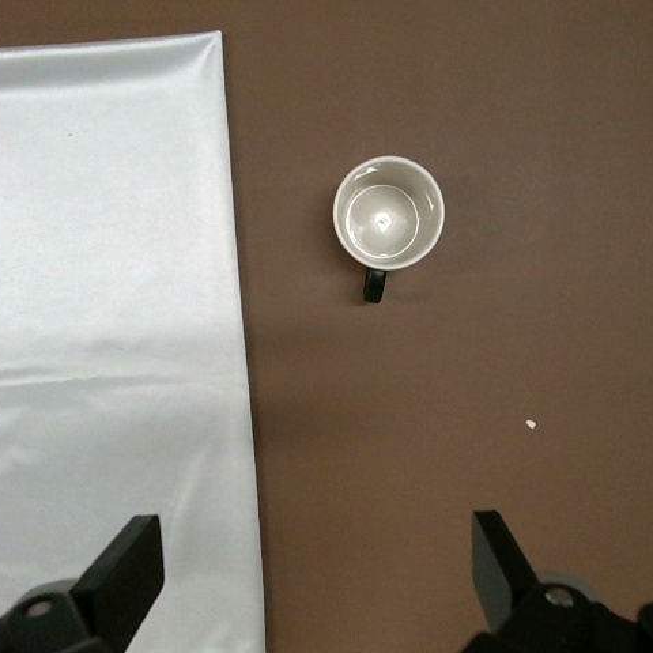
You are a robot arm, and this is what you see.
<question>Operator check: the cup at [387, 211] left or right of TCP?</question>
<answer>Right.</answer>
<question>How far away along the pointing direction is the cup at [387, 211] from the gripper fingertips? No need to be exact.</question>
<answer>38 centimetres.</answer>
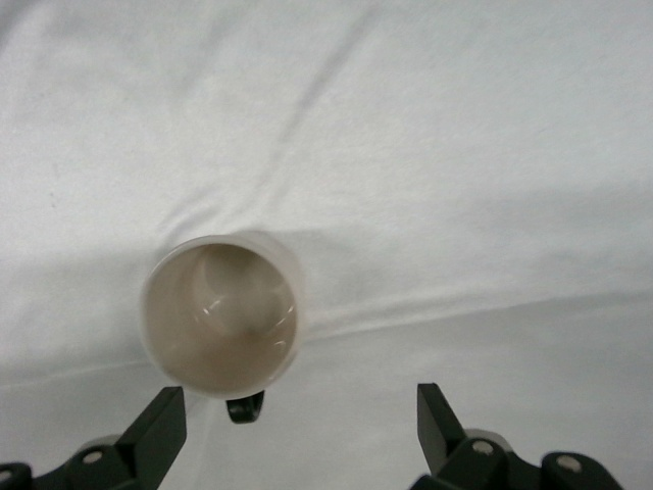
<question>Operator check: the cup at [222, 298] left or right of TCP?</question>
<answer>Left.</answer>
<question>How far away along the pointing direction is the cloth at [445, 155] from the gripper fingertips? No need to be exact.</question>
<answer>15 centimetres.</answer>
